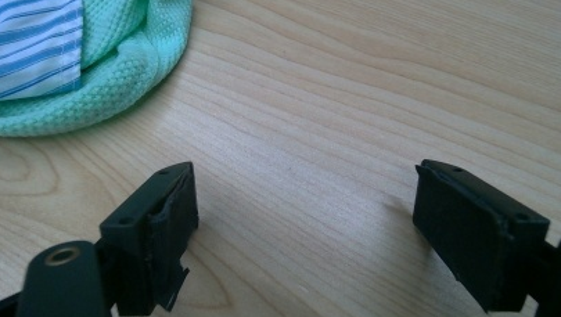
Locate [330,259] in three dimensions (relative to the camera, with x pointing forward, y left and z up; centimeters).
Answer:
(9.8, -1.6, -3.3)

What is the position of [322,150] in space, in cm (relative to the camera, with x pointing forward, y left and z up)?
(11.8, -1.6, 0.3)

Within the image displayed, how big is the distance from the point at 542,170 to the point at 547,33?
0.085 meters

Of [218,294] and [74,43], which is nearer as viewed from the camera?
[218,294]

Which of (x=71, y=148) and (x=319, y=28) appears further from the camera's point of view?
(x=319, y=28)

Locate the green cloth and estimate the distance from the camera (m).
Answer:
(126, 68), 0.117 m

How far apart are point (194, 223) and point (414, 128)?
0.306 ft

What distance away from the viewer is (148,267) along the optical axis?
6.2 cm

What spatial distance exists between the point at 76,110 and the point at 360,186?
10.9 centimetres

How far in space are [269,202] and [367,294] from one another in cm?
4.3

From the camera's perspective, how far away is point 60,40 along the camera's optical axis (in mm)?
123

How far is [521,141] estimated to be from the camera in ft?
0.392

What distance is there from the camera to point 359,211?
106 mm

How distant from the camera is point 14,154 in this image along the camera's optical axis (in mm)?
117

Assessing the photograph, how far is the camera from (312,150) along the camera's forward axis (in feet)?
0.387

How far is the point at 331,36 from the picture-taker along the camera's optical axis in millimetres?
150

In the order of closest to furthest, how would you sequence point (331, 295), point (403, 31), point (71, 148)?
point (331, 295) → point (71, 148) → point (403, 31)

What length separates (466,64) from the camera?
141 mm
